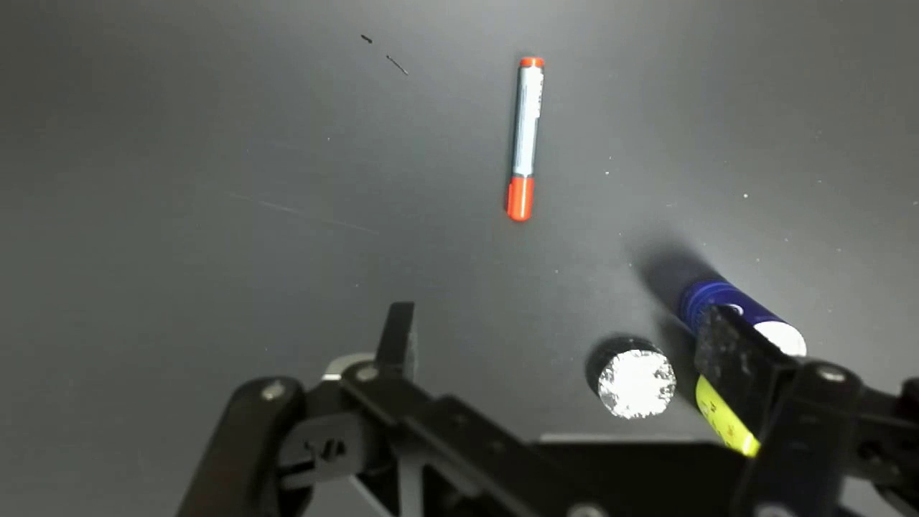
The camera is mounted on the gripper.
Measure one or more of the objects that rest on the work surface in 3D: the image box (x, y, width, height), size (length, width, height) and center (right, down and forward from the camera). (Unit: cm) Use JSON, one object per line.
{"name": "red and white marker", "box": [507, 57, 37, 164], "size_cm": [13.0, 2.1, 1.6], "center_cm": [5.5, -9.8, 44.3]}

